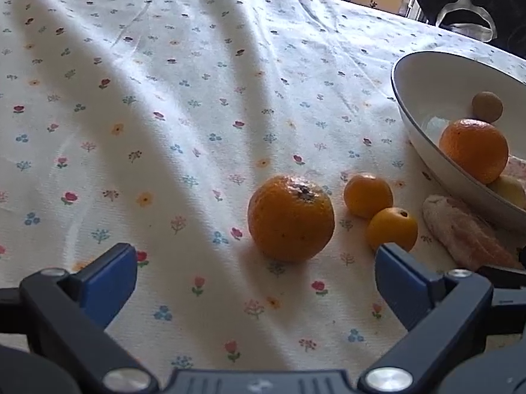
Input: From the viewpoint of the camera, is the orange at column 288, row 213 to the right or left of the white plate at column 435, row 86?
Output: Left.
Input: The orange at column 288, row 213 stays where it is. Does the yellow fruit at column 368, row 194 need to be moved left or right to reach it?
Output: Left.
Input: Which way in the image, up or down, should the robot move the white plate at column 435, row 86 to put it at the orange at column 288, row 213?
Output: Down.
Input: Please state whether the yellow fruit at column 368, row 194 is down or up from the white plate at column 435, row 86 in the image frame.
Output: Down.
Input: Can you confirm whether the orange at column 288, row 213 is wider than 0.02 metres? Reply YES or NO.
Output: YES.
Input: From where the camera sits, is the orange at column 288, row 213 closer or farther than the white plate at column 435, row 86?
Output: Closer.
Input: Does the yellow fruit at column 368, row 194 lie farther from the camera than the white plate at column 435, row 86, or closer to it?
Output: Closer.
